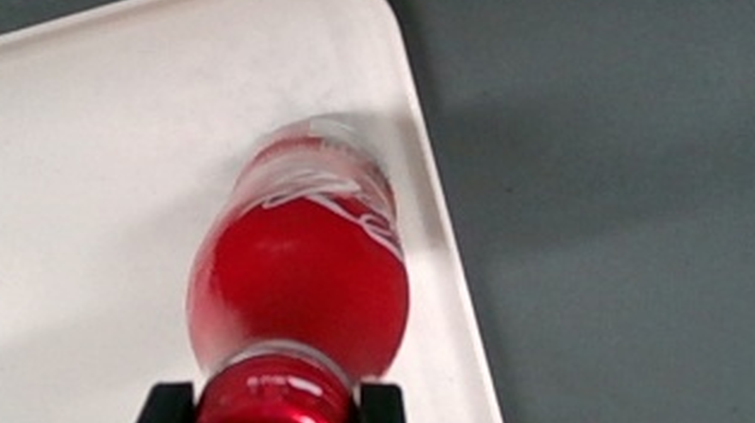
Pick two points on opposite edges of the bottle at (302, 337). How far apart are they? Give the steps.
Physical span: about 4.5 cm
Edge pixels: (191, 337), (400, 337)
Span in pixels = 400 - 191 = 209 px
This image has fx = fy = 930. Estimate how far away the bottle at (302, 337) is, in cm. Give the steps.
Distance from the camera = focal length * physical span / span in pixels = 930 * 4.5 / 209 = 20.0 cm
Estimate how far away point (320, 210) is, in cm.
20.7
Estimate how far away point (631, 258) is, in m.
0.323
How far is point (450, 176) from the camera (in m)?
0.320
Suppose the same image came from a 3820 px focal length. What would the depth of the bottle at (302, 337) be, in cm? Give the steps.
Distance from the camera = focal length * physical span / span in pixels = 3820 * 4.5 / 209 = 82.2 cm
